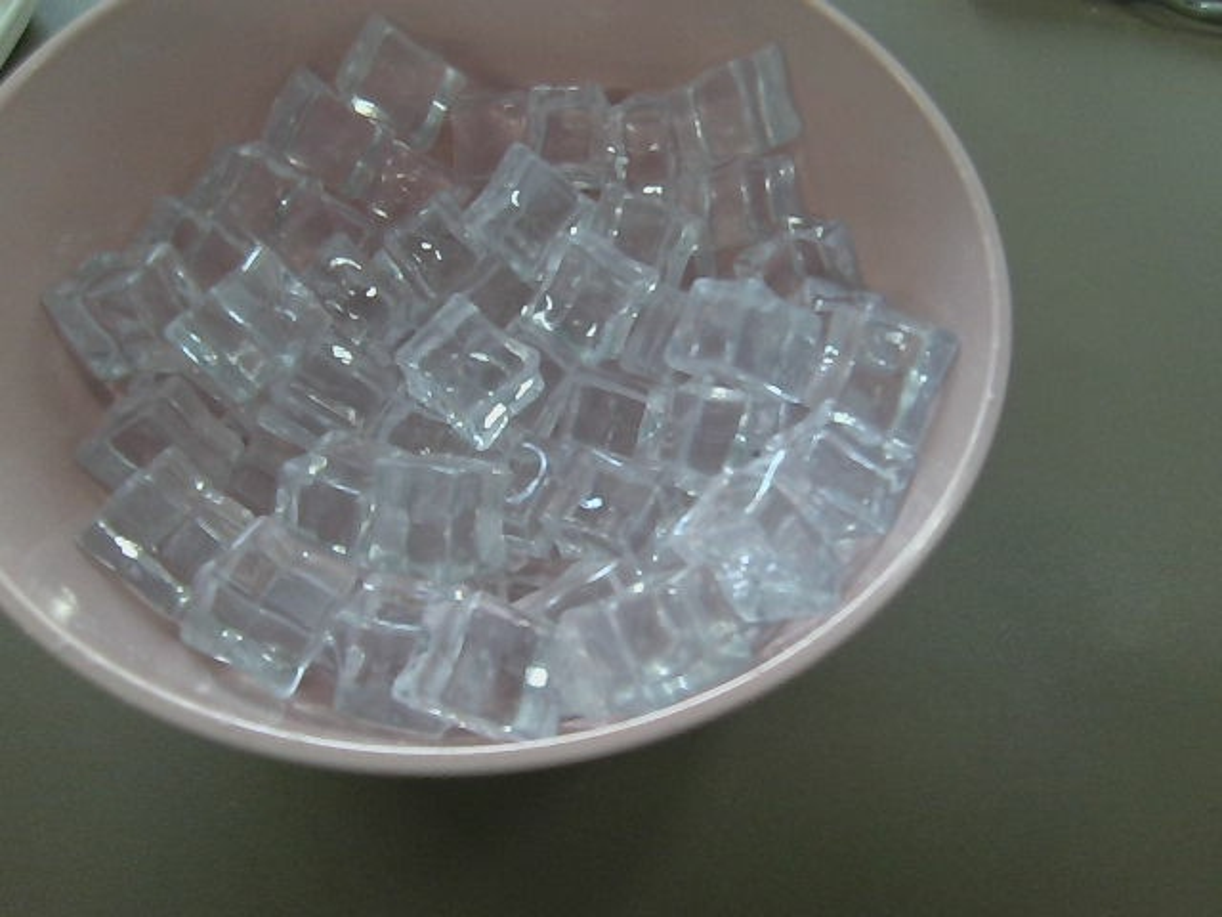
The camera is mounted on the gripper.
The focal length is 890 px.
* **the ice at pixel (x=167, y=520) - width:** 2 cm
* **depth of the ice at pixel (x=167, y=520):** 18 cm
